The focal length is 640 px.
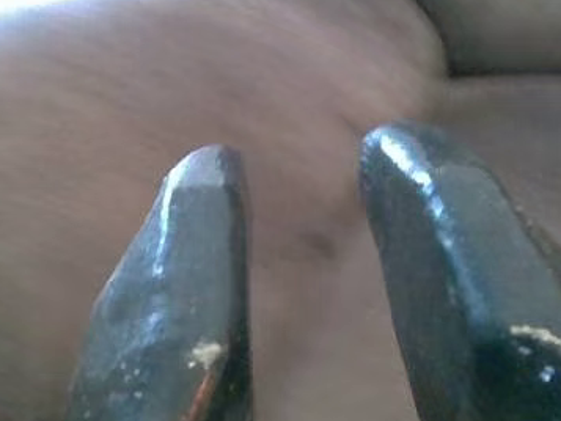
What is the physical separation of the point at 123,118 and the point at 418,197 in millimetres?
204

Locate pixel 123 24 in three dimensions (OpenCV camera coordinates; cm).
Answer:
(-8.0, -9.5, 31.2)

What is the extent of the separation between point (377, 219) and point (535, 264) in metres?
0.03

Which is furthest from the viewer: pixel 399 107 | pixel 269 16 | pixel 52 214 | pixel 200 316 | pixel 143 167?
pixel 399 107

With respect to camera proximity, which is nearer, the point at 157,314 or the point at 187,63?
the point at 157,314

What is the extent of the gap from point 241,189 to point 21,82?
8.02 inches

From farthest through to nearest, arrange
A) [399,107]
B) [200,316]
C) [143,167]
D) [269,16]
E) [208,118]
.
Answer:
[399,107] → [269,16] → [208,118] → [143,167] → [200,316]

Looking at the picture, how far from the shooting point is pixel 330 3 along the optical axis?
47.4cm

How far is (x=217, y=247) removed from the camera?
66mm

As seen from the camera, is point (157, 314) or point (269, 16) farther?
point (269, 16)

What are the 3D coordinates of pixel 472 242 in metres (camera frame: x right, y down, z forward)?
(0.019, 0.003, 0.065)

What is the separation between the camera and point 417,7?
60.8cm

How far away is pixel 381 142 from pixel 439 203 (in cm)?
2.1

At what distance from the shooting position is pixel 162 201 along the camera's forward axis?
75 millimetres

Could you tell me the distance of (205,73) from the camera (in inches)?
12.14

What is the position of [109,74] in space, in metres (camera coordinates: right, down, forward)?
(-0.077, -0.061, 0.274)

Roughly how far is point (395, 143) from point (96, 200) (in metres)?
0.17

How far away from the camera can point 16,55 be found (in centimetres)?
26.5

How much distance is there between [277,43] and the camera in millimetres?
371

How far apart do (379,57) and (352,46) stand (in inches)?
1.52

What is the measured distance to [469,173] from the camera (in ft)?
0.24

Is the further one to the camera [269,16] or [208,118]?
[269,16]

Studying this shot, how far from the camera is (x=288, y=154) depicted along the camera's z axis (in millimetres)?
313
